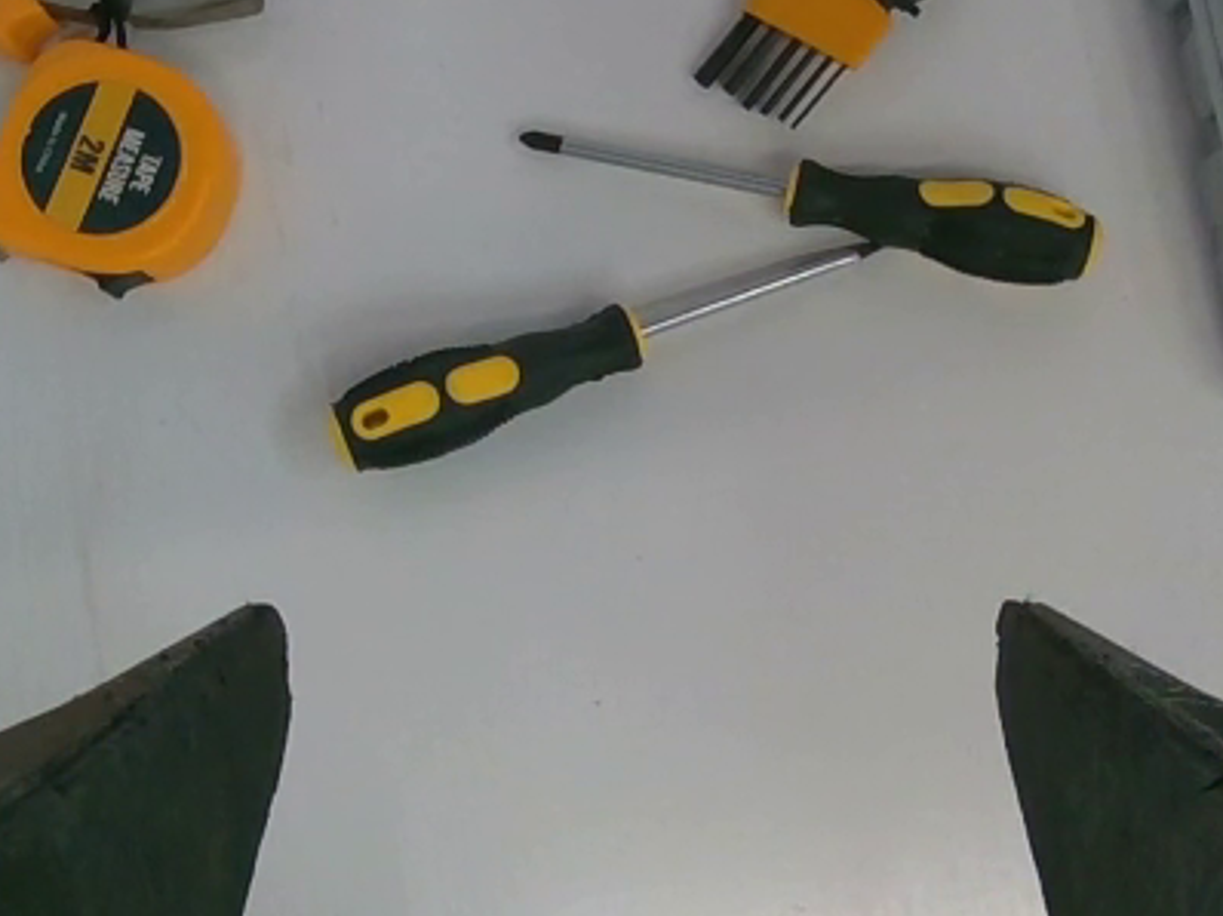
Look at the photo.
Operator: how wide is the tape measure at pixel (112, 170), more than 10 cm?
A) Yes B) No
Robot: B) No
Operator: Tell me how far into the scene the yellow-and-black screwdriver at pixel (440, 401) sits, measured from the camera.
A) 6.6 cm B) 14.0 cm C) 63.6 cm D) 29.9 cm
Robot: D) 29.9 cm
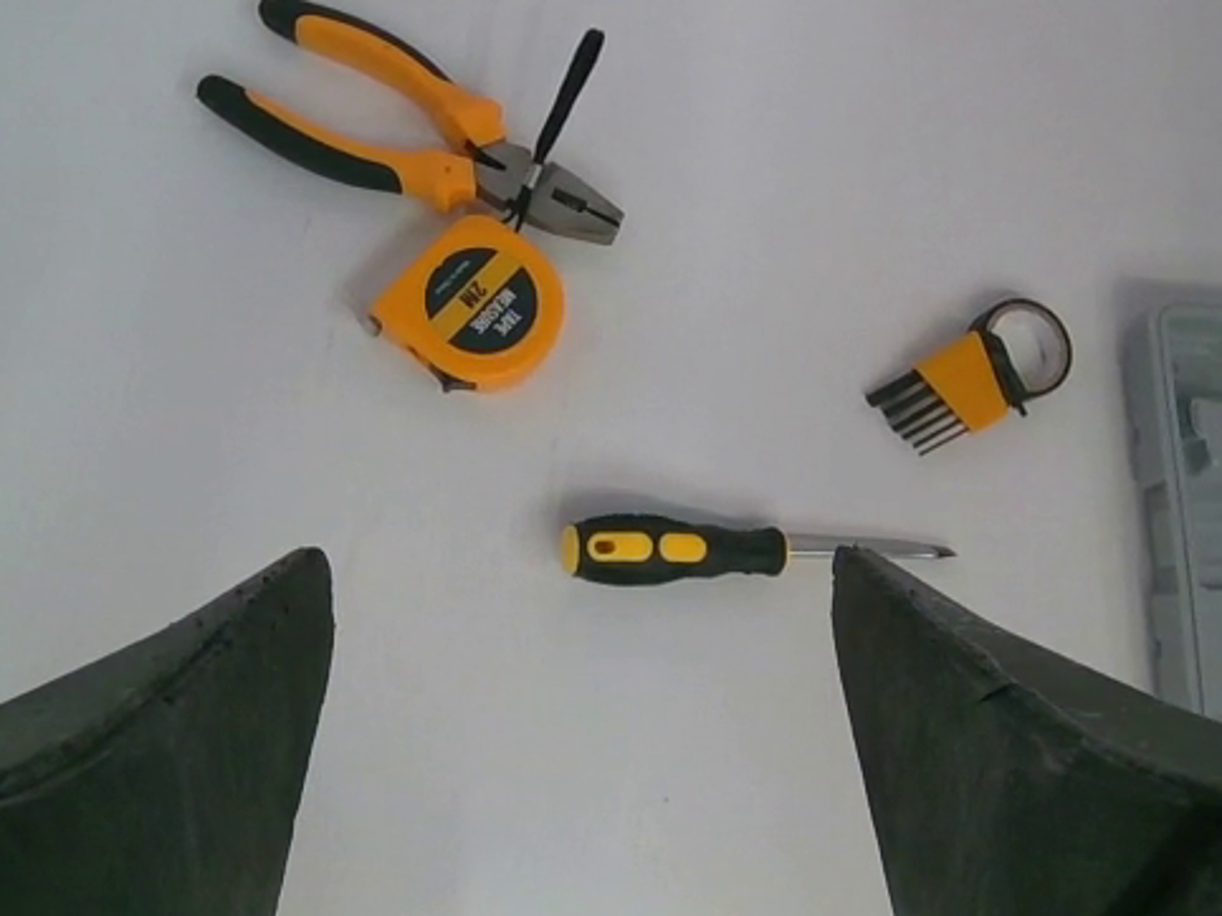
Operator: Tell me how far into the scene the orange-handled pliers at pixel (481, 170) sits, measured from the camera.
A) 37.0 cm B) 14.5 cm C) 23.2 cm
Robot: A) 37.0 cm
